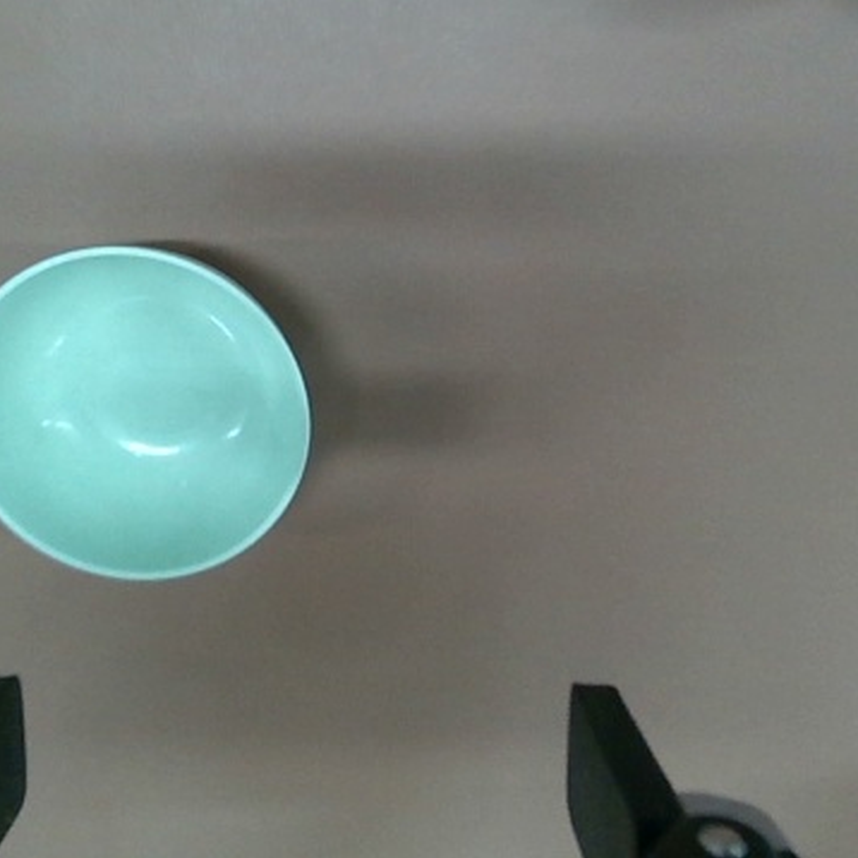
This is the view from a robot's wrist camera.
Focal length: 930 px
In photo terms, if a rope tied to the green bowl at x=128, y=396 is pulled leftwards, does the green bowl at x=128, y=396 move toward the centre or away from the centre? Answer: Away from the centre
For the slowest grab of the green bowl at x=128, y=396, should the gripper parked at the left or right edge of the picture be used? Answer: Right
